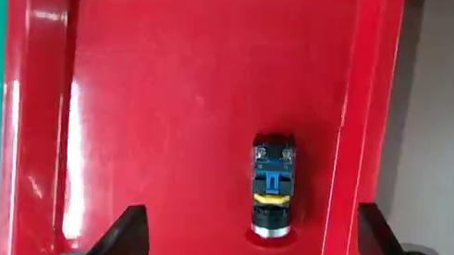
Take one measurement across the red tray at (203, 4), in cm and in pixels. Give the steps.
Actual span ~ 26.2 cm
Edges: (6, 70), (389, 91)
Span in pixels = sqrt((389 - 6)**2 + (91 - 70)**2) = 384 px
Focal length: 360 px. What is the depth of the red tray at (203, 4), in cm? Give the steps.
Depth = focal length * actual span / span in pixels = 360 * 26.2 / 384 = 24.6 cm
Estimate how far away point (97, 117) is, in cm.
27.4
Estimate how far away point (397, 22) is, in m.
0.231
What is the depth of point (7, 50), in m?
0.244
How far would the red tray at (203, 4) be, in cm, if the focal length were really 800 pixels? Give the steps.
Depth = focal length * actual span / span in pixels = 800 * 26.2 / 384 = 54.6 cm
